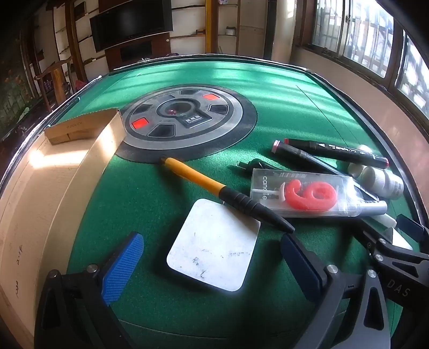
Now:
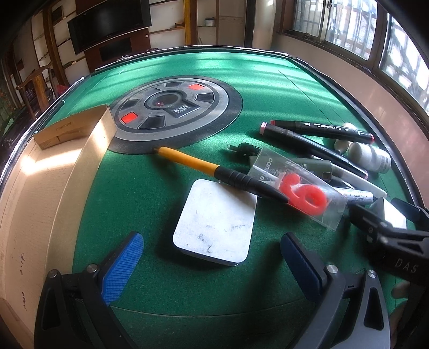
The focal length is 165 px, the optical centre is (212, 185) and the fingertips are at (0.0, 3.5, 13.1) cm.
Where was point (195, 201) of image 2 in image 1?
[194, 221]
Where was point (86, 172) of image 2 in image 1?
[90, 175]
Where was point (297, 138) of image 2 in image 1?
[310, 159]
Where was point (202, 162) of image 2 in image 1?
[207, 179]
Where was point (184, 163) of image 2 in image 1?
[189, 178]
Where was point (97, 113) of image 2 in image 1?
[107, 116]
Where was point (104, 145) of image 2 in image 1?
[111, 150]
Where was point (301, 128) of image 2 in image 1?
[315, 148]
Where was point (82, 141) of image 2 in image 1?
[90, 143]
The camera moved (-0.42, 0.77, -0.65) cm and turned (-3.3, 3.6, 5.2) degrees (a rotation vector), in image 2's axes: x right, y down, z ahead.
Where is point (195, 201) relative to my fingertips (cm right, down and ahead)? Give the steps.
Match in image 1: (194, 221)
Lens distortion: too large to triangulate
Estimated depth ≈ 10.4 cm
Right of the camera = (x − centre x) × depth ÷ focal length = (195 − 212) × 10.4 ÷ 165 = -1.1 cm
Down from the camera = (y − centre y) × depth ÷ focal length = (201 − 185) × 10.4 ÷ 165 = 1.0 cm
Offset = (right, down, depth) − fingertips = (-1.1, 1.0, 10.4) − (0.0, 3.5, 13.1) = (-1.1, -2.5, -2.7) cm
Would the fingertips close on that exact spot? no
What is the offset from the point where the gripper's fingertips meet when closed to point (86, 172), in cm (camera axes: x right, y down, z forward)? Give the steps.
Match in image 1: (90, 175)
Lens distortion: too large to triangulate
Estimated depth ≈ 12.8 cm
Right of the camera ≈ -12.4 cm
Down from the camera ≈ -1.3 cm
Offset = (right, down, depth) − fingertips = (-12.4, -1.3, 12.8) − (0.0, 3.5, 13.1) = (-12.4, -4.8, -0.3) cm
Would the fingertips close on that exact spot? no
